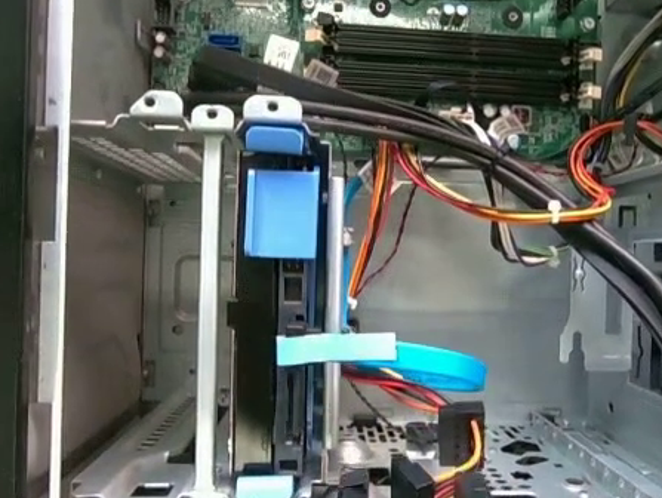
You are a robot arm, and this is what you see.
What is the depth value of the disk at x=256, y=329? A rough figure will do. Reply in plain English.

The depth is 0.18m.

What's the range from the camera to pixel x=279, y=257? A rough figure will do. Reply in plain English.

About 0.18m from the camera.

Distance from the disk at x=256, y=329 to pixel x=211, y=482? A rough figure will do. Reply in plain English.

Looks like 0.05m.

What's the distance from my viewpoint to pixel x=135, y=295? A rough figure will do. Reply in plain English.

The camera is 0.32m from pixel x=135, y=295.

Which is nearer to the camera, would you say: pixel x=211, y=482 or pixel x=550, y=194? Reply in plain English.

Going with pixel x=211, y=482.

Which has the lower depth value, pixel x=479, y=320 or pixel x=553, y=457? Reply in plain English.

Pixel x=553, y=457 is closer.

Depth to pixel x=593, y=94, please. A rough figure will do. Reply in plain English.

Close to 0.30m.

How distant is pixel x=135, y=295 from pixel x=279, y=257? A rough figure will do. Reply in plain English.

I get 0.16m.

